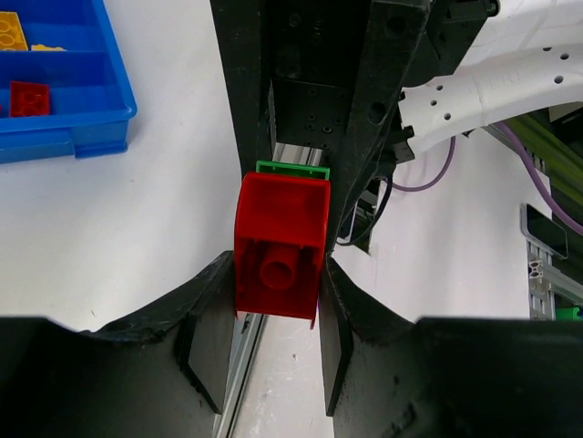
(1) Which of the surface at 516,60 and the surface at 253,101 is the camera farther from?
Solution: surface at 516,60
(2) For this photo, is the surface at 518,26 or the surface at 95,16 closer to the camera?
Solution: surface at 518,26
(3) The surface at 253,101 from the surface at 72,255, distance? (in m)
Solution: 0.292
